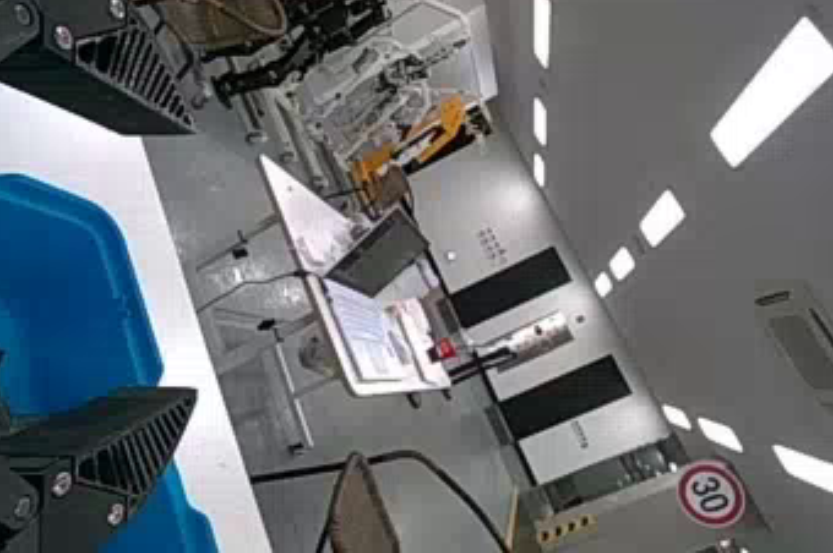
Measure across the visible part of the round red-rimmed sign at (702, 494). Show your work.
Actual size ≈ 44.8 cm
Edges: (679, 494), (743, 494)
Size in pixels = 743 − 679 = 64 px
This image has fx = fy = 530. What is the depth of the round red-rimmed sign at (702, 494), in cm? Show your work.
Depth = focal length × actual size ÷ size in pixels = 530 × 44.8 ÷ 64 = 371.0 cm
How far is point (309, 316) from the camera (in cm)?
121.2
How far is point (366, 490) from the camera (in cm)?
159.8
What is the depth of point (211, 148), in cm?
298.2
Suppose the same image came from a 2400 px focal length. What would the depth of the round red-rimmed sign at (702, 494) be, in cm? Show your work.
Depth = focal length × actual size ÷ size in pixels = 2400 × 44.8 ÷ 64 = 1680.0 cm
